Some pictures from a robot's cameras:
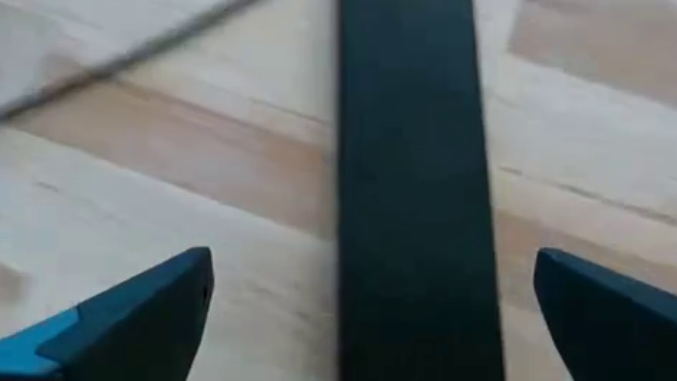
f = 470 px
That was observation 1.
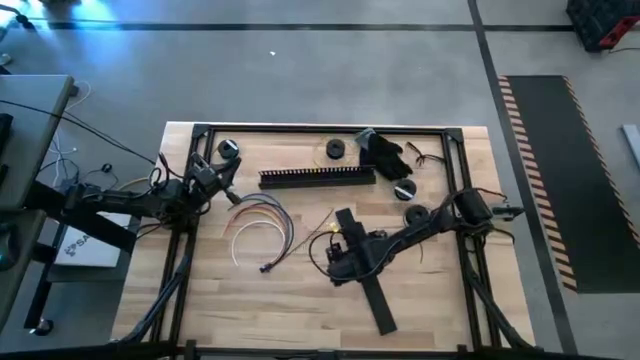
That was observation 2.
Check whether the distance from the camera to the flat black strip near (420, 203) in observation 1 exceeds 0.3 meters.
No
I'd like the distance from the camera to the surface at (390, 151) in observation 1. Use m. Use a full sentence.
The estimated depth of the surface at (390, 151) in observation 1 from the camera is 0.151 meters.
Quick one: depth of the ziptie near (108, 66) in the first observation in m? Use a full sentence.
In camera coordinates, the ziptie near (108, 66) in the first observation has a depth of 0.162 meters.
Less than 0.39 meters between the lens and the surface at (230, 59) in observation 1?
Yes
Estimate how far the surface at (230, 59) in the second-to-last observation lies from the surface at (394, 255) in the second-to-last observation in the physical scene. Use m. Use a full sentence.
A string stretched from the surface at (394, 255) in the second-to-last observation to the surface at (230, 59) in the second-to-last observation would measure 0.088 meters.
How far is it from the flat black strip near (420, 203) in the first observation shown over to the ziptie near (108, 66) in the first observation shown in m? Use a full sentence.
The direct distance between the flat black strip near (420, 203) in the first observation shown and the ziptie near (108, 66) in the first observation shown works out to 0.118 meters.
